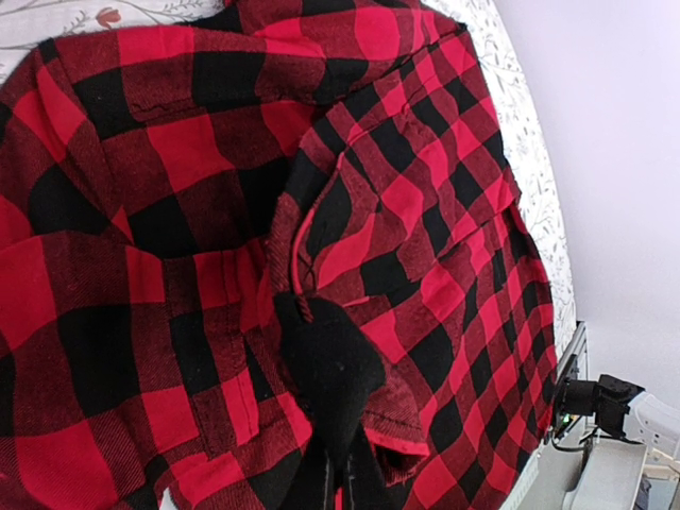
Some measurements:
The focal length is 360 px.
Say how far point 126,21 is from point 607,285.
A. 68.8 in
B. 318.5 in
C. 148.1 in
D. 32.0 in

D.

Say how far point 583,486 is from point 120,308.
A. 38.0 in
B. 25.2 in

A.

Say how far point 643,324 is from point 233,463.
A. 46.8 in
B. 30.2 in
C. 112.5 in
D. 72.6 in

B.

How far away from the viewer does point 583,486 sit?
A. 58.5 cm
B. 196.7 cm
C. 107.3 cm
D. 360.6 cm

A.

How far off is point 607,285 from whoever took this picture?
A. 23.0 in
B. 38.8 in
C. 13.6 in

A.

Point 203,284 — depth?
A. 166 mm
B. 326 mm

A.

